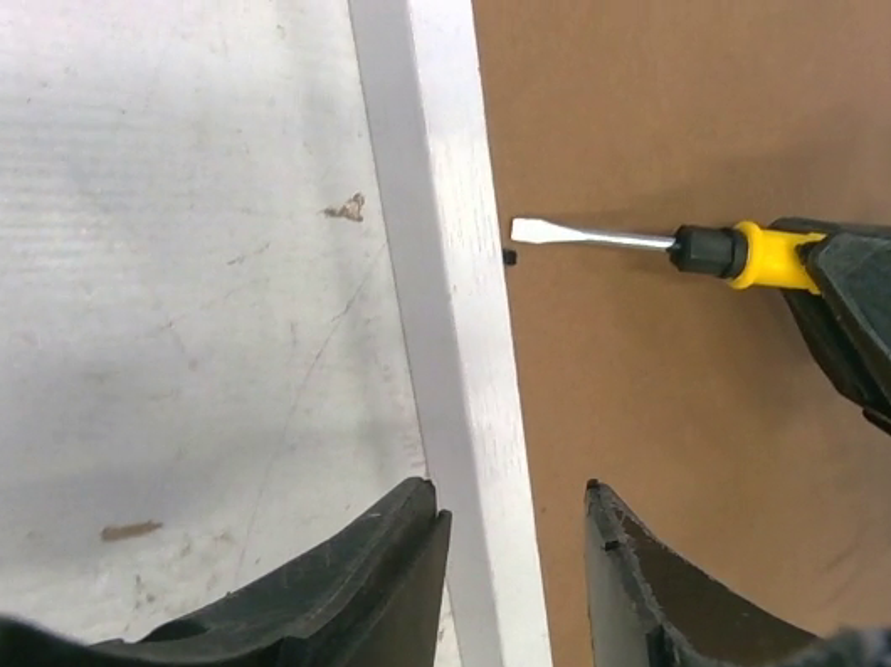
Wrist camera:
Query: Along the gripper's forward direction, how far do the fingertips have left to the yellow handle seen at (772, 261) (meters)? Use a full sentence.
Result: The remaining forward travel before the fingers are even with the yellow handle seen at (772, 261) is 0.085 m.
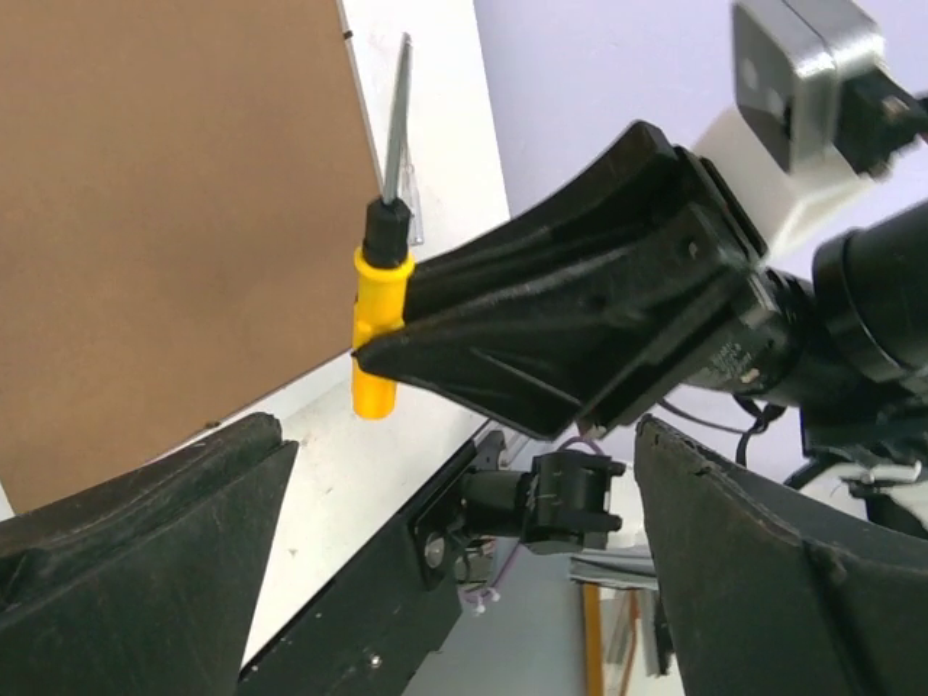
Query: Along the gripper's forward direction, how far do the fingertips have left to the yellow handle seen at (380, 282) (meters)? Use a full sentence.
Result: The remaining forward travel before the fingers are even with the yellow handle seen at (380, 282) is 0.059 m.
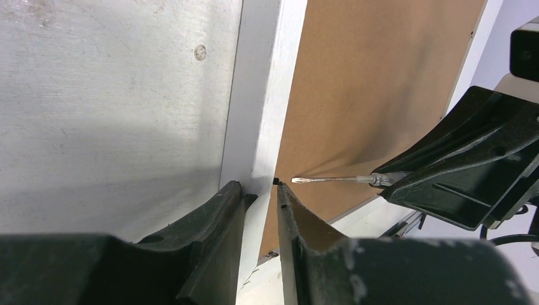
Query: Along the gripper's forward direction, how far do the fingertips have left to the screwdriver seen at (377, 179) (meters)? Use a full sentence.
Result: The remaining forward travel before the fingers are even with the screwdriver seen at (377, 179) is 0.041 m.
